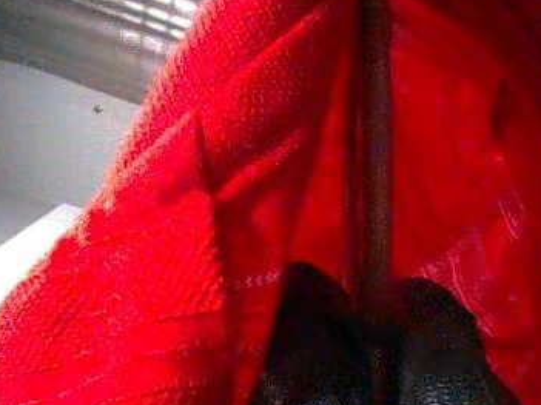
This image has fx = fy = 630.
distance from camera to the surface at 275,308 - 7 cm
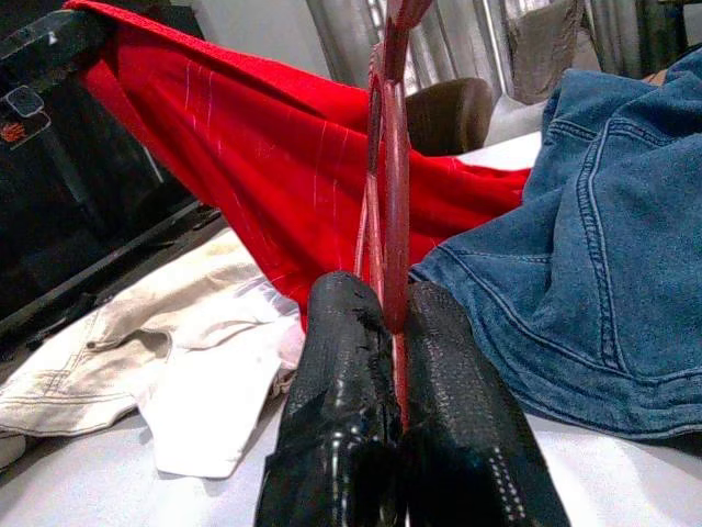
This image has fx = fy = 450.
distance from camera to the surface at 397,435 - 6 cm
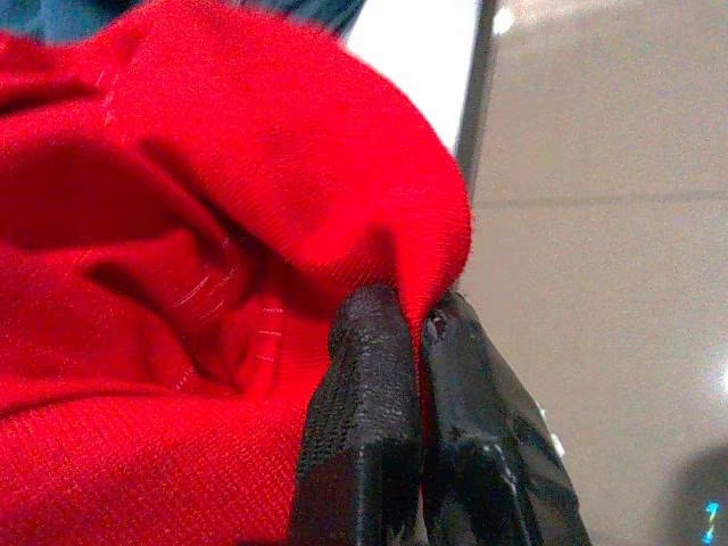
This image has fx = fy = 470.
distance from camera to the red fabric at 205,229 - 11 cm
